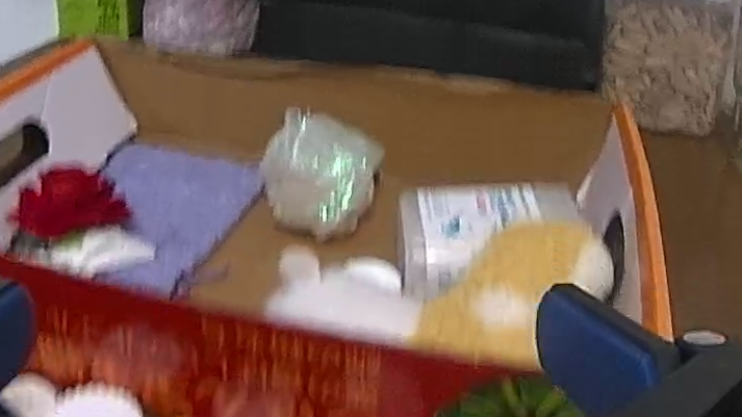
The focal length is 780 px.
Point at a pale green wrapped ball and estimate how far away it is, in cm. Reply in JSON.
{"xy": [323, 166], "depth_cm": 38.1}
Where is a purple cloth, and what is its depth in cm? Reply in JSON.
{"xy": [182, 187], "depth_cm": 44.1}
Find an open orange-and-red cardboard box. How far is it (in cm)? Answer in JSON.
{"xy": [639, 188], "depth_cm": 30.9}
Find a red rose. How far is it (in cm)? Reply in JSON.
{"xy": [68, 203], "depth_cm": 35.8}
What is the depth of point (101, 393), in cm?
27.2
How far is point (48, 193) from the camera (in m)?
0.362
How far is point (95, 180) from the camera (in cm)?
37.2
